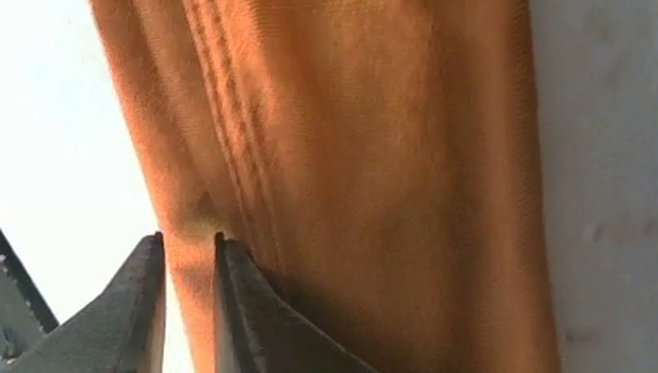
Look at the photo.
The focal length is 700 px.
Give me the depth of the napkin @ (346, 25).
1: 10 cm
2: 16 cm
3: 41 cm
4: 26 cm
1
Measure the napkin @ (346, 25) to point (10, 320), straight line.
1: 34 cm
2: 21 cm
1
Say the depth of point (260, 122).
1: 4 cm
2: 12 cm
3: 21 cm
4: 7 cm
2
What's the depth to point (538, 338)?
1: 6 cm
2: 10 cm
2
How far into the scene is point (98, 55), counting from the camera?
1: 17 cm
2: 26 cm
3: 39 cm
1
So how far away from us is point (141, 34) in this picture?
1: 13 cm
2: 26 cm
1
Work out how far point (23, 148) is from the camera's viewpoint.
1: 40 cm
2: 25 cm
2
